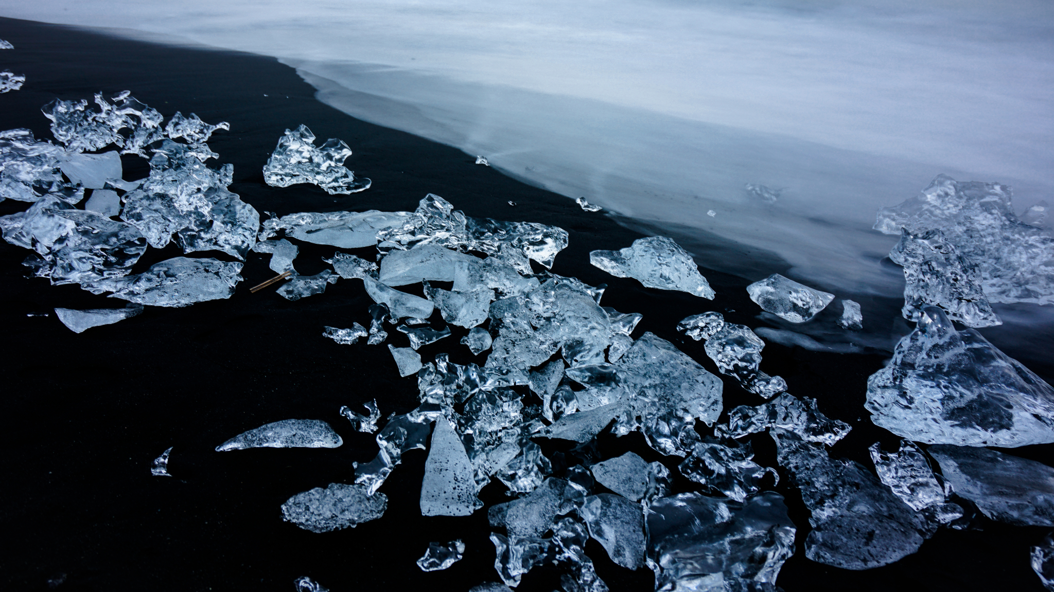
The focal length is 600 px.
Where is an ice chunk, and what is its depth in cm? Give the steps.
Pixel: (718, 541)
Endpoints: (647, 544), (794, 537)
Size in pixels = √((794 − 647)² + (544 − 537)²) = 147 px
True size ≈ 36.9 cm
Depth = focal length × true size ÷ size in pixels = 600 × 36.9 ÷ 147 = 150.6 cm
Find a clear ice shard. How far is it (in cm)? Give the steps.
Pixel: (174, 282)
Endpoints: (85, 289), (240, 276)
Size in pixels = √((240 − 85)² + (289 − 276)²) = 156 px
True size ≈ 56.3 cm
Depth = focal length × true size ÷ size in pixels = 600 × 56.3 ÷ 156 = 216.5 cm
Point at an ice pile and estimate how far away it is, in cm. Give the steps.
Pixel: (311, 163)
Endpoints: (271, 154), (369, 180)
Size in pixels = √((369 − 271)² + (180 − 154)²) = 101 px
True size ≈ 53.0 cm
Depth = focal length × true size ÷ size in pixels = 600 × 53.0 ÷ 101 = 314.9 cm
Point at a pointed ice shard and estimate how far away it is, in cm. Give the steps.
Pixel: (654, 266)
Endpoints: (589, 253), (709, 284)
Size in pixels = √((709 − 589)² + (284 − 253)²) = 124 px
True size ≈ 53.0 cm
Depth = focal length × true size ÷ size in pixels = 600 × 53.0 ÷ 124 = 256.5 cm
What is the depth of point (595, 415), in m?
1.819
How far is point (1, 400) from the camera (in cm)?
168.7
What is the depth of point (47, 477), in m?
1.512
